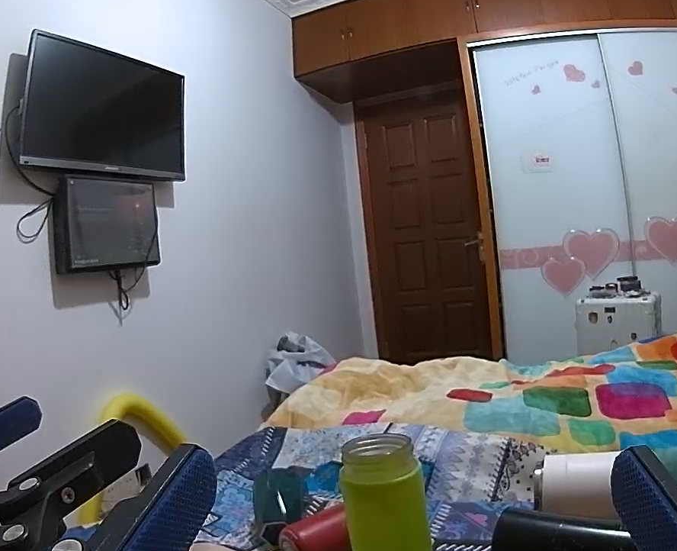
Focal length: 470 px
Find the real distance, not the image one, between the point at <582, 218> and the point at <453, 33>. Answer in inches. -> Roughly 48 in
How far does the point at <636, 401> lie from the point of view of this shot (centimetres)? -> Roughly 80 cm
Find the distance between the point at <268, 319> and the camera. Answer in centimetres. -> Roughly 229 cm
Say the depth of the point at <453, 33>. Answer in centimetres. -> Roughly 229 cm
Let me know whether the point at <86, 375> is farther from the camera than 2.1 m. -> No
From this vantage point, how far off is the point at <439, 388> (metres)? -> Roughly 1.01 m
